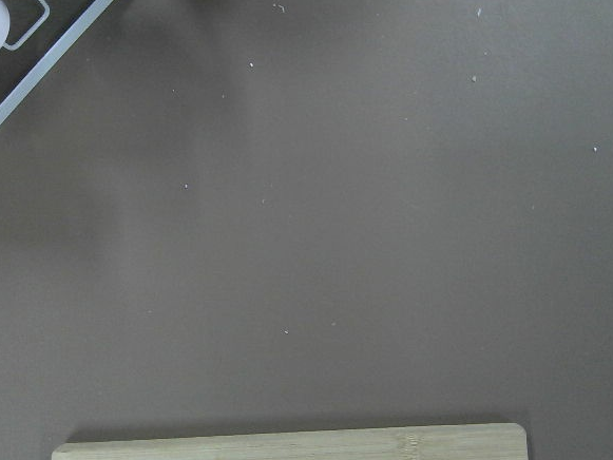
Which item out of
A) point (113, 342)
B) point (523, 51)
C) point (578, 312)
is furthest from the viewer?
point (523, 51)

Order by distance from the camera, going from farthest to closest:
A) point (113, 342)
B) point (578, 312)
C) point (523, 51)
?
point (523, 51) > point (578, 312) > point (113, 342)

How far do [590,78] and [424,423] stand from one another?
0.313 metres

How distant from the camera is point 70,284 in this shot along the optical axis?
0.362 meters

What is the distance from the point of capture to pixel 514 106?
0.405m

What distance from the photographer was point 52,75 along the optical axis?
1.255 ft

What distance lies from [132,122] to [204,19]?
104 millimetres

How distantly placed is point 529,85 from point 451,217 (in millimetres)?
132

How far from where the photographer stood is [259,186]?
1.253 feet

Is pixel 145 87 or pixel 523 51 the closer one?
pixel 145 87

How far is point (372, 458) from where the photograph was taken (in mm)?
344

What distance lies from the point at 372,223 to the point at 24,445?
301 millimetres

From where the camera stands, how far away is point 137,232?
1.216 feet

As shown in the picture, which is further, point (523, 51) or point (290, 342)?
point (523, 51)

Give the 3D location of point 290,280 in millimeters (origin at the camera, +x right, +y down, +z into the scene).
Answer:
(-12, 38, 374)

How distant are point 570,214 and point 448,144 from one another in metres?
0.112

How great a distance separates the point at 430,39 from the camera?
40.8cm

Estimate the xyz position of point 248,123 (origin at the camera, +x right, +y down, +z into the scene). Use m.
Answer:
(-0.046, -0.084, 0.388)

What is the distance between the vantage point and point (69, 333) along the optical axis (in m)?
0.358

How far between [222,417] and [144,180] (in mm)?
187

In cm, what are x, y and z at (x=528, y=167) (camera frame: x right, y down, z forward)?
(17.9, -5.1, 39.9)

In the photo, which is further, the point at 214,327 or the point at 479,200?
the point at 479,200

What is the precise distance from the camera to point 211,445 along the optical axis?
0.339 metres
